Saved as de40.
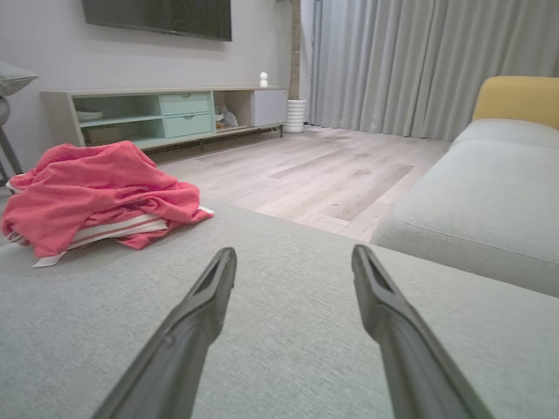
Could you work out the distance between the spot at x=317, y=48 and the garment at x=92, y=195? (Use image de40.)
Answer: roughly 13.2 feet
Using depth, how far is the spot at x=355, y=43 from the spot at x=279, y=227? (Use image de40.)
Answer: roughly 12.2 feet
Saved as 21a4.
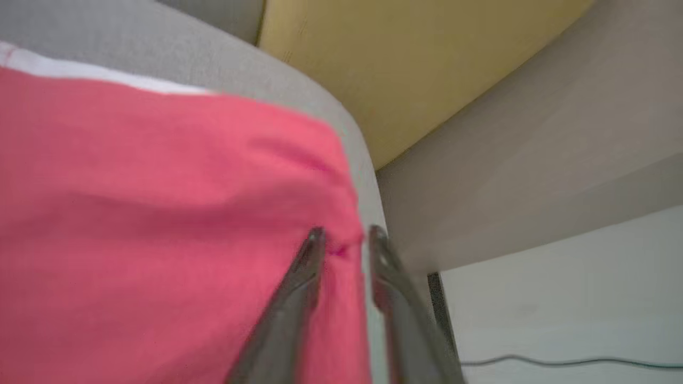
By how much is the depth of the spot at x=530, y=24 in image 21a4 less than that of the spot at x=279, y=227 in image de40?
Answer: 0.5 feet
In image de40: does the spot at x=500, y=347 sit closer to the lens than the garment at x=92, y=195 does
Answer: yes
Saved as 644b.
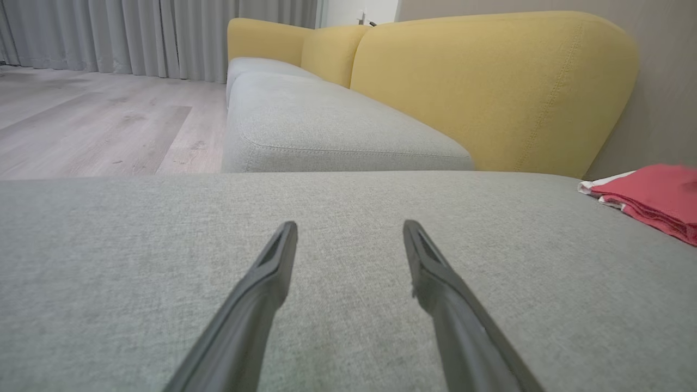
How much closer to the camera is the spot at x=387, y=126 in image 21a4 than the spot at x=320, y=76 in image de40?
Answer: 11.2 feet
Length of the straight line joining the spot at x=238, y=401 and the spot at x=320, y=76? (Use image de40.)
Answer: roughly 13.5 feet
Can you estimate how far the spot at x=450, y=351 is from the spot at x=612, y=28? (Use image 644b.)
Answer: roughly 2.7 feet
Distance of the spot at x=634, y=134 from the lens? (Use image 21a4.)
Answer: roughly 0.9 feet
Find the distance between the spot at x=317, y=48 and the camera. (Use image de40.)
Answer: roughly 12.3 feet
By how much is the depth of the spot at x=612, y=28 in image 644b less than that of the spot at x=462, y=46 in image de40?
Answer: 7.7 feet
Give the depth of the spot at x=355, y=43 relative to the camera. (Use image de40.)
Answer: roughly 11.4 feet
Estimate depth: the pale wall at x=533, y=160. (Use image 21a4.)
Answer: roughly 1.2 feet
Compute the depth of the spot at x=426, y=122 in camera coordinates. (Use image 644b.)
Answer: roughly 2.9 feet
